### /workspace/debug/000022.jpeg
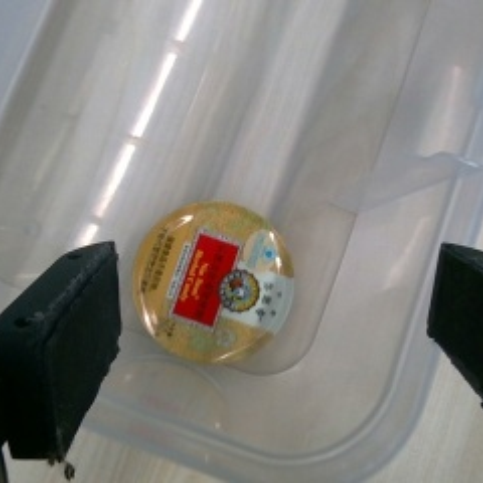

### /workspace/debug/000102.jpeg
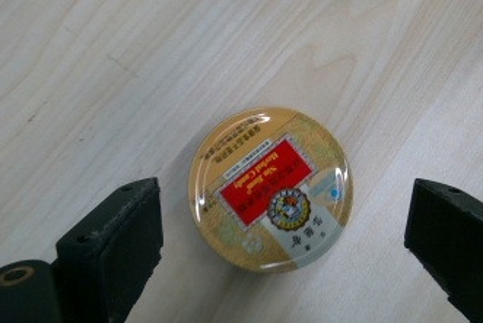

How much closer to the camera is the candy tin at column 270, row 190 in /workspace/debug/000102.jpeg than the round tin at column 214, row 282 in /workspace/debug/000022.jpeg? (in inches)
2.1 inches
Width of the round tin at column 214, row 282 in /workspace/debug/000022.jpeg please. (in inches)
approximately 2.7 inches
